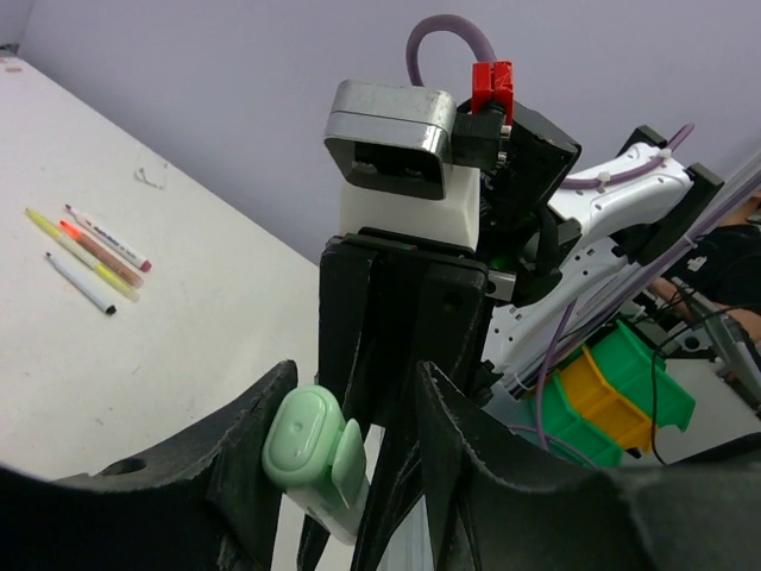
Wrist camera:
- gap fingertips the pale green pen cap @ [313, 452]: 2in
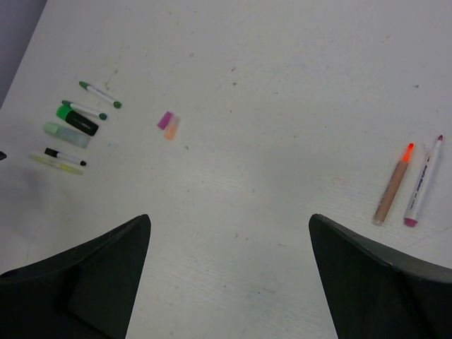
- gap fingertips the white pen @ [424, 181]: 11in
